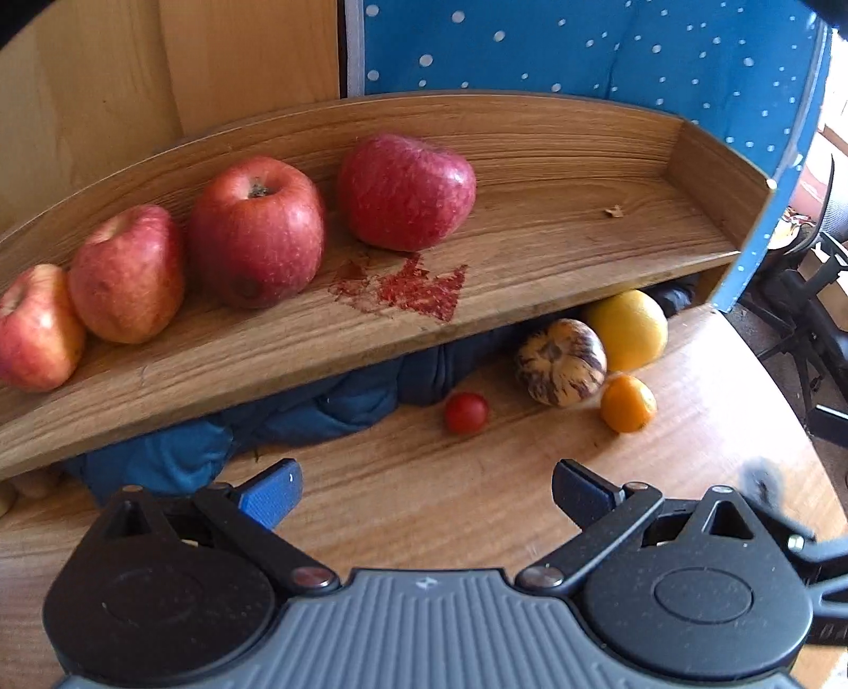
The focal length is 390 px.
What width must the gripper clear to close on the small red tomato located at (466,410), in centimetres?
~2.3 cm.

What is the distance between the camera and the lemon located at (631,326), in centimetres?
~21.1 cm.

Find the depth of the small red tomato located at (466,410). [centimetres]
~20.4 cm.

